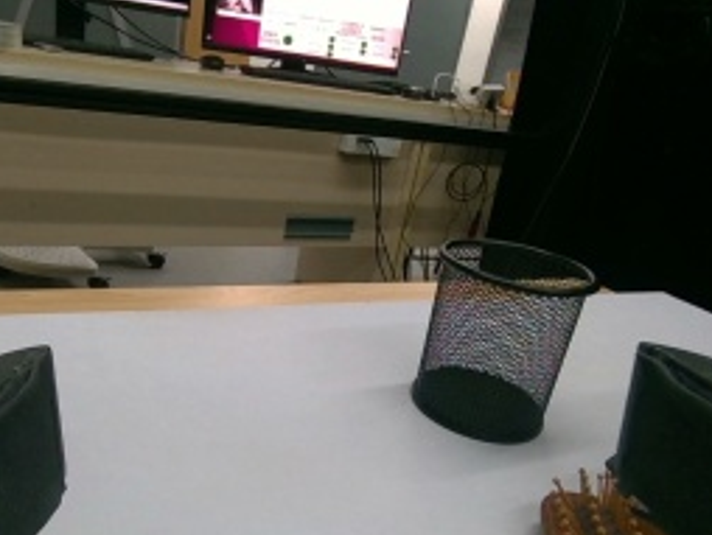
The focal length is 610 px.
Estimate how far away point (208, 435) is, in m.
0.32
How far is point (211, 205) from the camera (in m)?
1.54
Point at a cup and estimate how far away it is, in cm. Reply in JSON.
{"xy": [514, 289], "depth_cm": 31.9}
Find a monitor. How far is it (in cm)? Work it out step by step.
Position in the image: (340, 32)
Opposite edges: (203, 36), (402, 36)
Size in pixels = 402 - 203 = 199 px
Physical size ≈ 59.3 cm
Distance = focal length * physical size / size in pixels = 610 * 59.3 / 199 = 181.8 cm
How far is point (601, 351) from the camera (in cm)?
50.6
